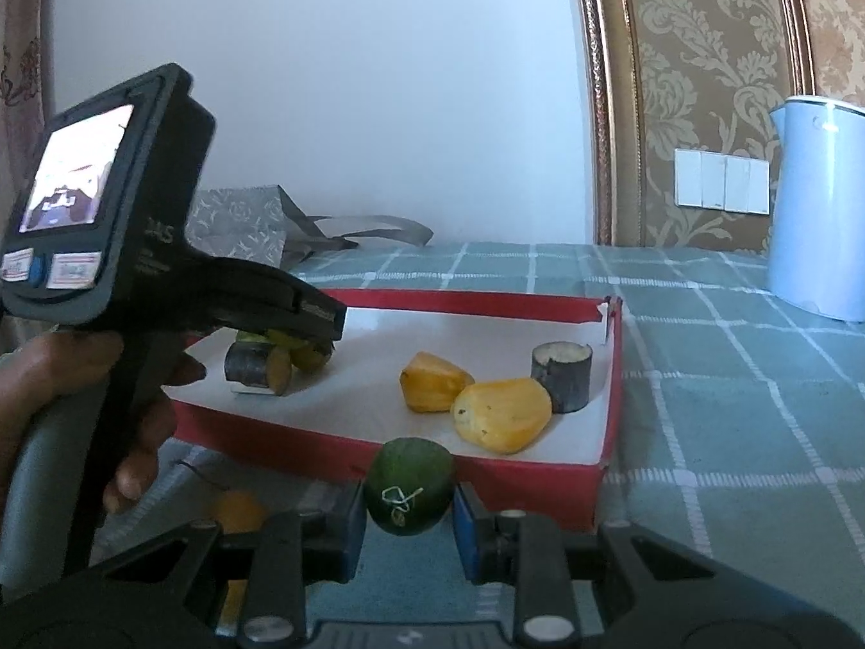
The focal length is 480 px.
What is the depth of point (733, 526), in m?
0.168
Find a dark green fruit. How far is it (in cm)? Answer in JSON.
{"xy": [410, 488], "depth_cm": 12.6}
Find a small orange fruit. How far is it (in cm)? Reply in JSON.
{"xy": [240, 507], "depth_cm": 19.0}
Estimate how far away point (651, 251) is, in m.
0.563
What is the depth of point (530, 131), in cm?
69.7
